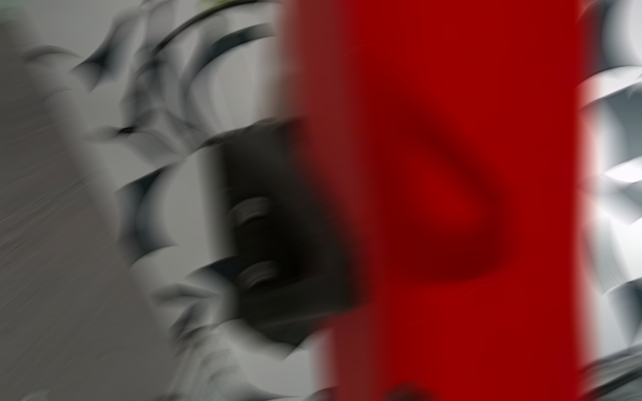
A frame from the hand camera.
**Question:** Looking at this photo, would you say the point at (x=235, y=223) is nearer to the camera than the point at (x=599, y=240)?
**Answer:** Yes

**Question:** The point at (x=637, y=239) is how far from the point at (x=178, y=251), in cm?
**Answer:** 69.0 centimetres

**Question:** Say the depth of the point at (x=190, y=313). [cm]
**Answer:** 85.2 centimetres

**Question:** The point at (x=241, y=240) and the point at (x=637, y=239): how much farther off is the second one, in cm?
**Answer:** 60.4 centimetres

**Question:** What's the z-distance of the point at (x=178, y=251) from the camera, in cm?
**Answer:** 82.0 centimetres

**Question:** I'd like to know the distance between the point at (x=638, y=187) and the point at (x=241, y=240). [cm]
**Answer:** 75.0 centimetres

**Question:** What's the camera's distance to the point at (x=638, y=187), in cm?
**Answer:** 74.8 centimetres

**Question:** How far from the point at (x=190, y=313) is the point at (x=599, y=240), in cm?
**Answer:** 64.0 centimetres

